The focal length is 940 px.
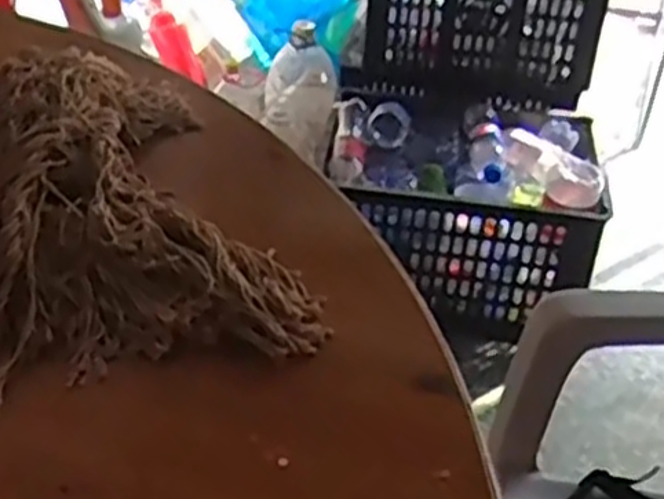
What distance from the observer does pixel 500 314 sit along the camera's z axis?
1.689m

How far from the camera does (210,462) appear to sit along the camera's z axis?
0.491 meters

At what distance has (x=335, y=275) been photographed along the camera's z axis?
61.8 cm

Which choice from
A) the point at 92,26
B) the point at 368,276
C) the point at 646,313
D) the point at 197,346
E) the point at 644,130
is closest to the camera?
the point at 197,346

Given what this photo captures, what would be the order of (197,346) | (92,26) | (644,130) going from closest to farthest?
(197,346) < (92,26) < (644,130)

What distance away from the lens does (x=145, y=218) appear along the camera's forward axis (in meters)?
0.616

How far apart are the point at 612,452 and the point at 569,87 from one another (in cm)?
67.9

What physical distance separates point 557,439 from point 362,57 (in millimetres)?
799

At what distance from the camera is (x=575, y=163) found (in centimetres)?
153.8

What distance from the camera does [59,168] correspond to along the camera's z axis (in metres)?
0.622

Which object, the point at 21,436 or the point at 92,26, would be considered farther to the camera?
the point at 92,26

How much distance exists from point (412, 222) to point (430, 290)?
15.9 cm

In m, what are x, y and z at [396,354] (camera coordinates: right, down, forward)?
(0.038, 0.063, 0.568)

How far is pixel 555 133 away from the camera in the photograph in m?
1.618

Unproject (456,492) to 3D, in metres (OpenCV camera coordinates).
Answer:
(0.063, 0.123, 0.484)

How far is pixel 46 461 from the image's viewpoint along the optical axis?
19.04 inches

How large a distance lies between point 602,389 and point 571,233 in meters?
0.261

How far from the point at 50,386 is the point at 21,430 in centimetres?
3.5

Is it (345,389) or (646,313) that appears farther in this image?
(646,313)

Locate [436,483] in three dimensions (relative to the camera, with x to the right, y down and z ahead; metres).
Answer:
(0.054, 0.121, 0.491)

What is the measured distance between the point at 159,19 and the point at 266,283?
1612 millimetres

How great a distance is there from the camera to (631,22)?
2.611 meters

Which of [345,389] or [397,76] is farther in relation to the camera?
[397,76]
